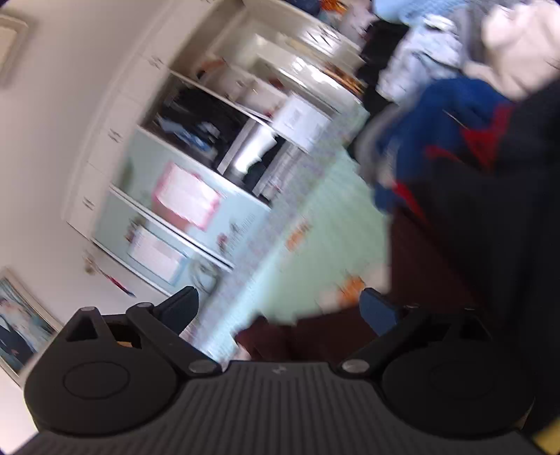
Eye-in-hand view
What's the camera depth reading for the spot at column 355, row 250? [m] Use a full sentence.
From the lens, the spot at column 355, row 250 is about 0.39 m away.

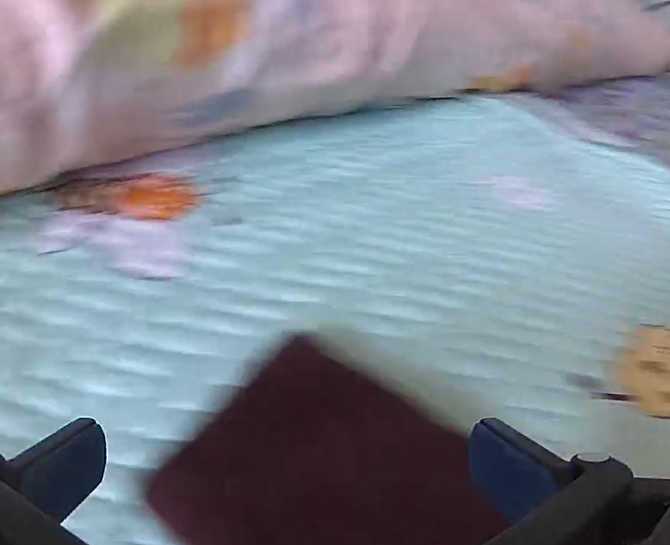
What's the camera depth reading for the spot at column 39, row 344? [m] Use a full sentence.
From the lens, the spot at column 39, row 344 is about 0.21 m away.

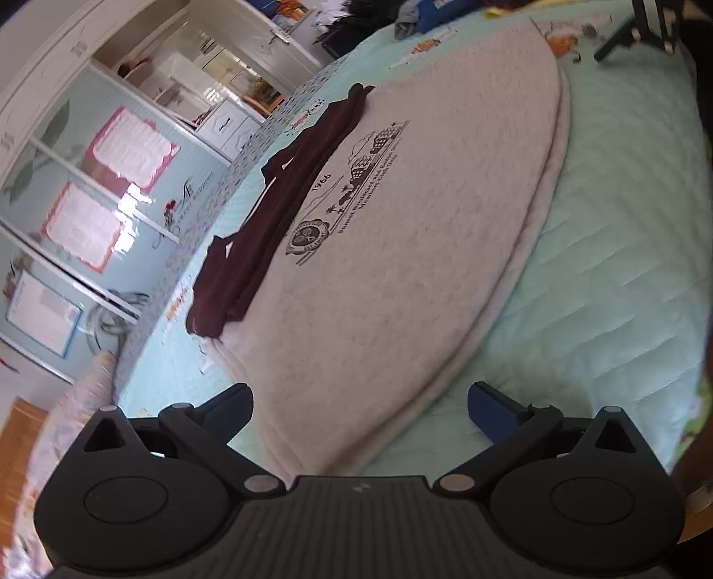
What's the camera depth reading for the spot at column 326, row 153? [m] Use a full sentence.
From the lens, the spot at column 326, row 153 is about 0.42 m away.

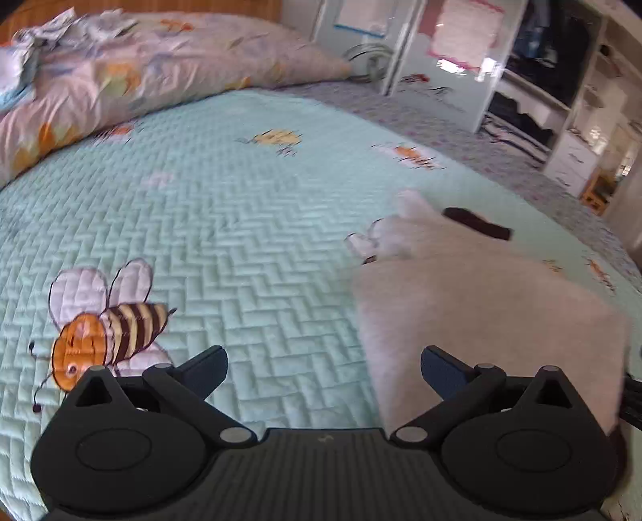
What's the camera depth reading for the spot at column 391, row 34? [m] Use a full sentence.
From the lens, the spot at column 391, row 34 is about 1.71 m away.

